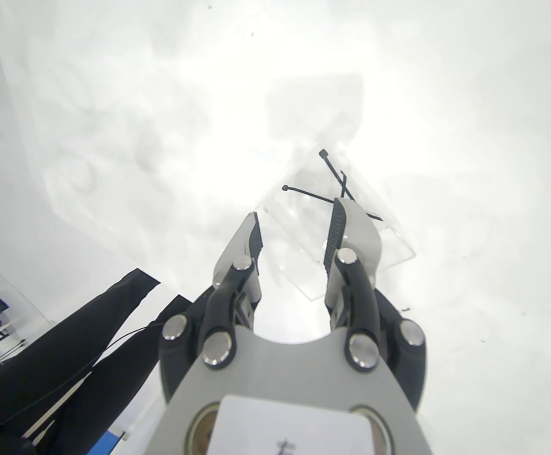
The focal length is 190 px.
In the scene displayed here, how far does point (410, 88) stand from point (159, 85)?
19.0cm

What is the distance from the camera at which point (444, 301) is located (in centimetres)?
17.6

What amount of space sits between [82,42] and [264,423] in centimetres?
28.2

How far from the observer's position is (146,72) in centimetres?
15.7

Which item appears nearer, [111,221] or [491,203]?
[491,203]

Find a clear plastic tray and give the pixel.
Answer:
[389, 241]

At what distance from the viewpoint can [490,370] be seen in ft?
0.64

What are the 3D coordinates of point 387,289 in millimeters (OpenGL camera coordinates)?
(93, -75, -187)

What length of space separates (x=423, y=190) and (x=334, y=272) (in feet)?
0.35

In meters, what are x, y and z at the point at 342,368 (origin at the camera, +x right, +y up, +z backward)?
(0.015, -0.045, -0.056)

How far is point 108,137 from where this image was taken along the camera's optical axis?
7.75 inches

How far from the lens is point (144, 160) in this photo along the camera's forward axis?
198 millimetres

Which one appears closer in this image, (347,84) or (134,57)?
(347,84)

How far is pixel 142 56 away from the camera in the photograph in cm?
15.3

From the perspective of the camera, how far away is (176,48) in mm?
144

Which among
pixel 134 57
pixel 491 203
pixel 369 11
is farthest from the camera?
pixel 134 57

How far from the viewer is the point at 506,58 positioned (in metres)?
0.10

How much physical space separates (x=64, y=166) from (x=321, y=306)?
352 mm
